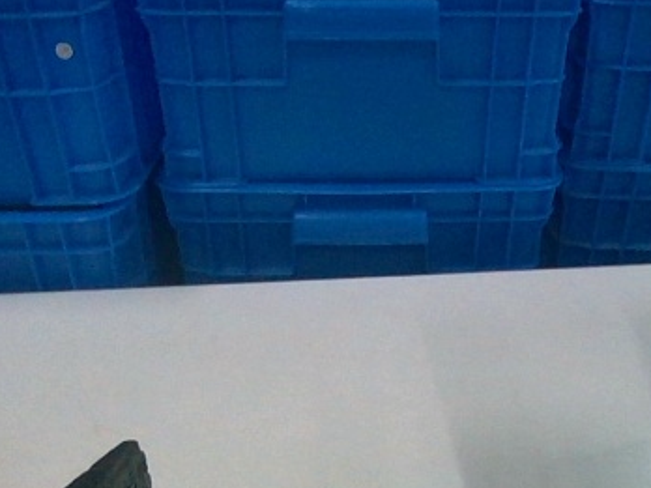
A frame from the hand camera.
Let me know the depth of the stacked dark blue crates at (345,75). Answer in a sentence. Its depth is about 53.9 centimeters.
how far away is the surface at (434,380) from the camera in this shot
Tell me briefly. Close to 44.9 centimeters.
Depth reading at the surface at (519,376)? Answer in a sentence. It's 44.7 centimeters away.
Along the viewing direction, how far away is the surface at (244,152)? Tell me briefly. Somewhere near 57.2 centimeters.
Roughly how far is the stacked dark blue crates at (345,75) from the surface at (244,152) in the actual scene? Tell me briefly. 9.6 centimeters or so.
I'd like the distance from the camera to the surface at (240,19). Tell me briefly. Roughly 52.1 centimeters from the viewpoint.
